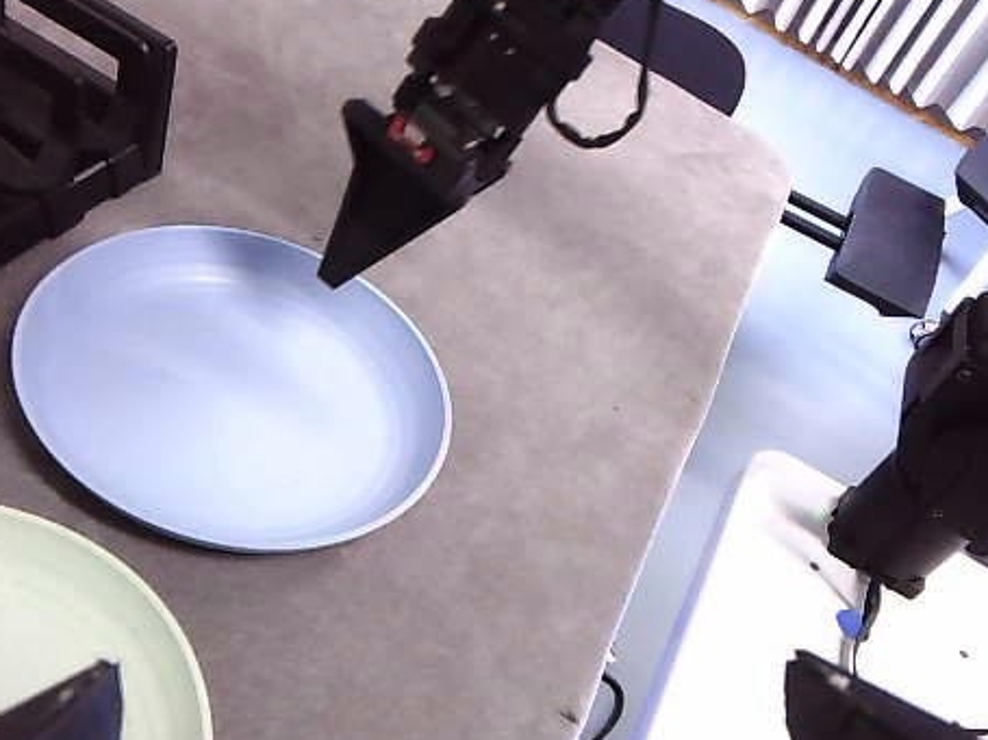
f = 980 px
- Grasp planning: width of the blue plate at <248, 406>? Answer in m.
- Approximately 0.200 meters
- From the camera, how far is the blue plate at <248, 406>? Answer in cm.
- Approximately 47.4 centimeters
